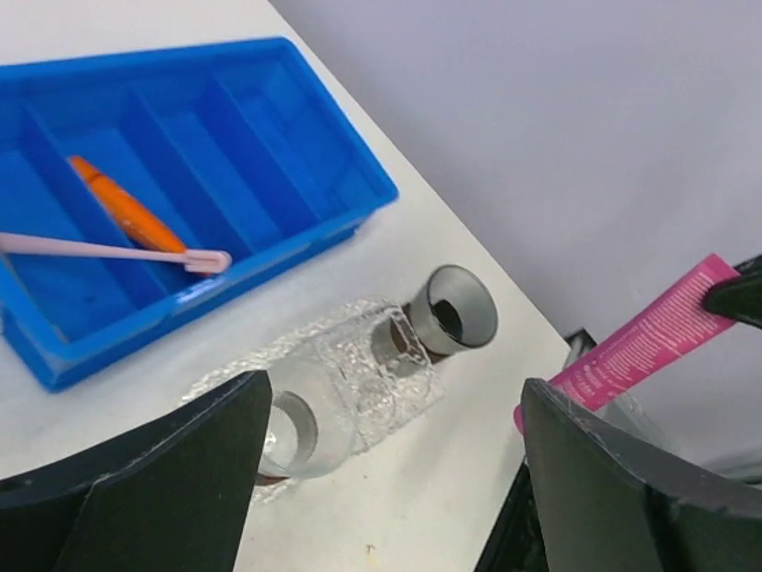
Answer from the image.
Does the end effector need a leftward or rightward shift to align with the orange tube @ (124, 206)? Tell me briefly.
For the orange tube @ (124, 206), it's left.
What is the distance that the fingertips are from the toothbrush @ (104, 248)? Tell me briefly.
The toothbrush @ (104, 248) is 32.0 centimeters away.
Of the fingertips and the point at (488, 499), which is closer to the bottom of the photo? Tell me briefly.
The point at (488, 499) is nearer the bottom of the photo than the fingertips.
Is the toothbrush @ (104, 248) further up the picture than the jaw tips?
Yes.
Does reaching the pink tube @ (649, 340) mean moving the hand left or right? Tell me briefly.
Right, judging by the image.
